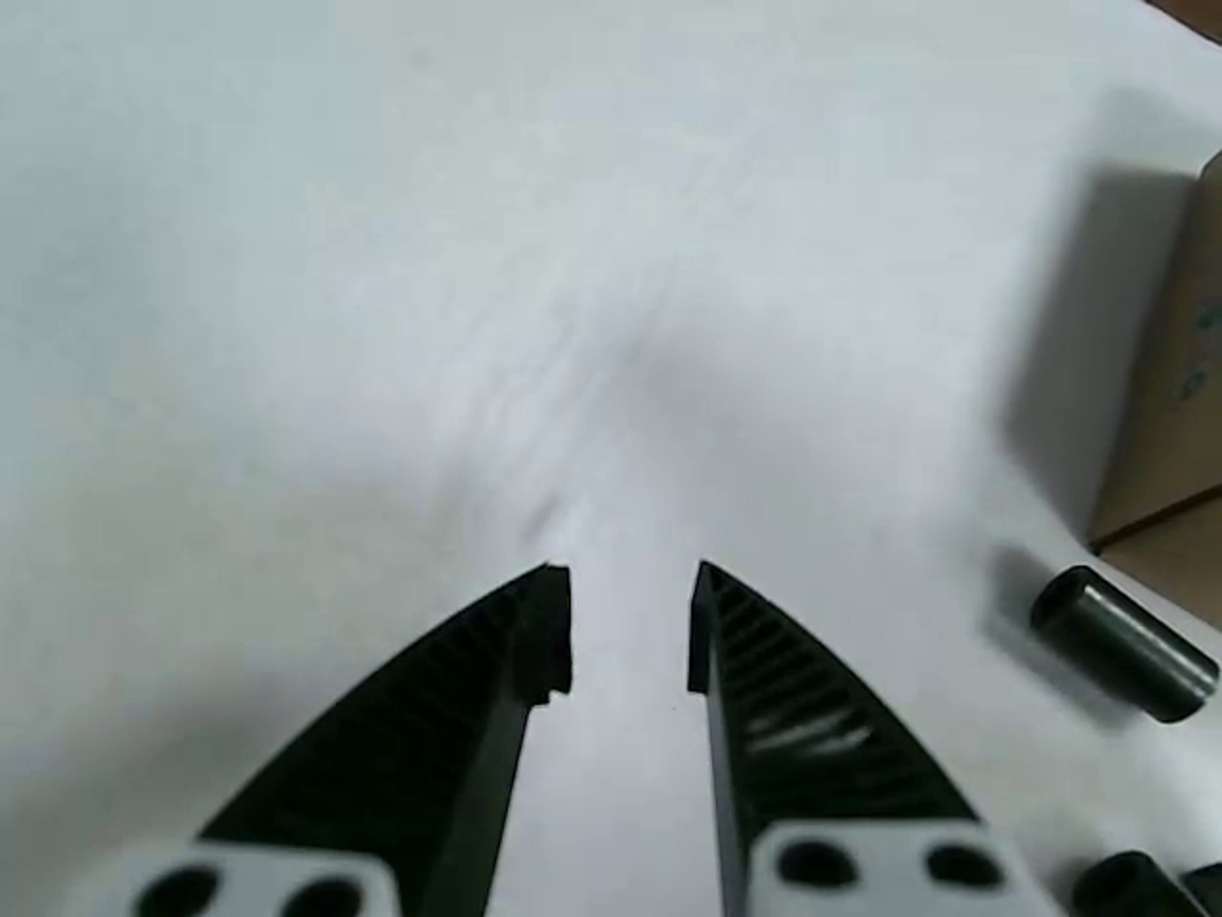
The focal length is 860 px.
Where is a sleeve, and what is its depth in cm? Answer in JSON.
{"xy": [1125, 644], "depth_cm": 18.5}
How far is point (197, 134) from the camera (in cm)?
20.5
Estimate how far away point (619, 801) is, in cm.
16.2
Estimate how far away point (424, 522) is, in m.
0.18
